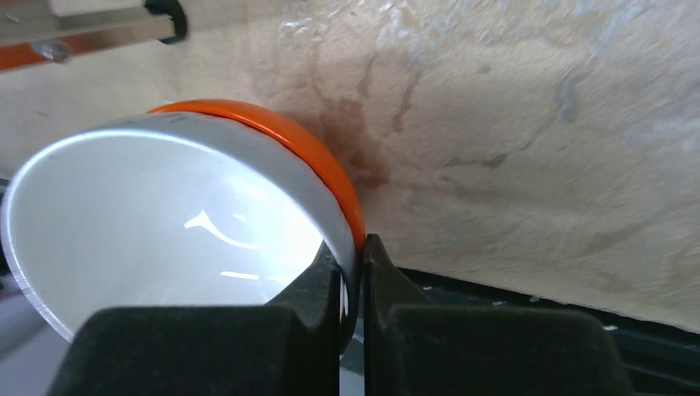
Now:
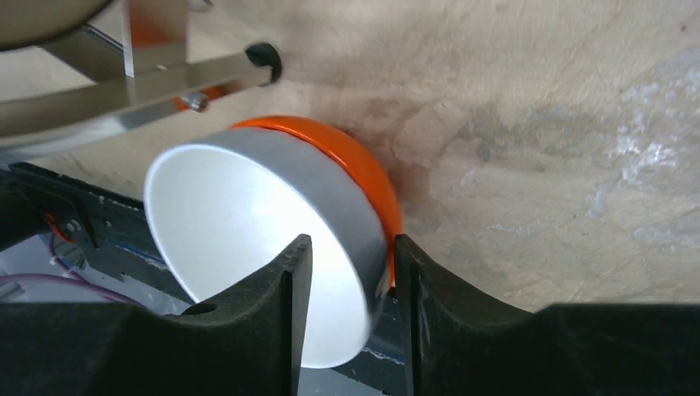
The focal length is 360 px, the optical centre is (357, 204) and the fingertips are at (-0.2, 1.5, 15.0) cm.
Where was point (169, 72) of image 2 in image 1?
[24, 24]
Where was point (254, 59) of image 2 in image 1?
[152, 11]
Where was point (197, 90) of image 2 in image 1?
[52, 37]
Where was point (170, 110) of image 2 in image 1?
[16, 60]
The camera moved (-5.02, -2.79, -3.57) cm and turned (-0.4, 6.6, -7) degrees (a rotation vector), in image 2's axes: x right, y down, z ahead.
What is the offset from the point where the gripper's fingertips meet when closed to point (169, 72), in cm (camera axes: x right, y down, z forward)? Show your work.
Same point in image 1: (24, 24)
Lens distortion: small
Corrected for the turn = (24, 24) rotated by (0.4, -6.6, 7) degrees = (-35, -49)
Shift in x = -35 - 169 = -204 px
Pixels from centre = -35 - 357 = -392 px
Depth = (focal length * move right - pixels from centre * move ahead) / shift = (360 * (-5.02) - (-392) * (-3.57)) / (-204) = (-1807.2 - 1399.44) / (-204) = -3206.64 / (-204) = 15.7 cm
Right of the camera = (x - centre x) * depth / focal length = (169 - 357) * 15.7 / 360 = -8.2 cm
Down from the camera = (y - centre y) * depth / focal length = (72 - 204) * 15.7 / 360 = -5.8 cm
Offset = (right, down, depth) - fingertips = (-8.2, -5.8, 15.7) - (-0.2, 1.5, 15.0) = (-8.0, -7.3, 0.7) cm
Is that point where the fingertips would close? no
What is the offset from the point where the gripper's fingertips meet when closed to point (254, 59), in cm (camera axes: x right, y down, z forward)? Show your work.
Same point in image 1: (152, 11)
Lens distortion: small
Corrected for the turn = (152, 11) rotated by (0.4, -6.6, 7) degrees = (120, -35)
Shift in x = 120 - 254 = -134 px
Pixels from centre = 120 - 357 = -237 px
Depth = (focal length * move right - pixels from centre * move ahead) / shift = (360 * (-5.02) - (-237) * (-3.57)) / (-134) = (-1807.2 - 846.09) / (-134) = -2653.29 / (-134) = 19.8 cm
Right of the camera = (x - centre x) * depth / focal length = (254 - 357) * 19.8 / 360 = -5.7 cm
Down from the camera = (y - centre y) * depth / focal length = (59 - 204) * 19.8 / 360 = -8.0 cm
Offset = (right, down, depth) - fingertips = (-5.7, -8.0, 19.8) - (-0.2, 1.5, 15.0) = (-5.5, -9.5, 4.8) cm
Is that point where the fingertips would close? no
